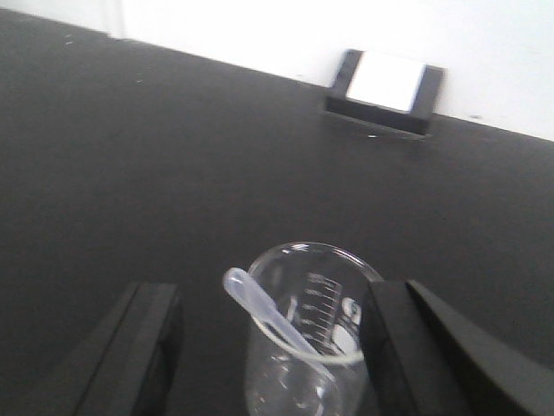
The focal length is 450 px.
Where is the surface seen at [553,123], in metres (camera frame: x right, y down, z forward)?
(0.364, -0.112, 0.594)

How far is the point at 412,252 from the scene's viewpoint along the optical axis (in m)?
0.40

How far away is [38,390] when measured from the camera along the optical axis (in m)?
0.08

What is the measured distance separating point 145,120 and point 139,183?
150 mm

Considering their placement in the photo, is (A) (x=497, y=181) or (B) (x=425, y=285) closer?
(B) (x=425, y=285)

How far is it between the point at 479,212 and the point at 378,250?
0.450 feet

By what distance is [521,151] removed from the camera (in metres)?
0.58

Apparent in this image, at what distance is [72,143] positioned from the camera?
1.677 ft

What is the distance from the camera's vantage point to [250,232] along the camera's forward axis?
0.40 m

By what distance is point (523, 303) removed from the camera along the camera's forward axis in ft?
1.18

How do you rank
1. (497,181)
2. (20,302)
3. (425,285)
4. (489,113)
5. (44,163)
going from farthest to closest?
(489,113) > (497,181) > (44,163) > (425,285) > (20,302)

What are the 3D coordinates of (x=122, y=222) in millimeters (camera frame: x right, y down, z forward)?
(-137, 12, 398)

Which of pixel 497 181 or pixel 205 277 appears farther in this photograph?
pixel 497 181

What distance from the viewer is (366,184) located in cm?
48.3

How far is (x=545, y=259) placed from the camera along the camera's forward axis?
40.7 cm

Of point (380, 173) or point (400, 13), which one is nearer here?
point (380, 173)

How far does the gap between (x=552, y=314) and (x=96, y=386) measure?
370mm

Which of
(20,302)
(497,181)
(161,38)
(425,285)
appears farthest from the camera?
(161,38)

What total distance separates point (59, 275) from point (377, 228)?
272 mm

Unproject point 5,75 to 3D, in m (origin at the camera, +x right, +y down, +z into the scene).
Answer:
(-0.404, -0.197, 0.663)

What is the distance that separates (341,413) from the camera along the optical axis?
0.766 feet

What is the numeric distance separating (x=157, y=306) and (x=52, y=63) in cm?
73.3

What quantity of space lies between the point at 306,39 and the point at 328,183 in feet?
0.97
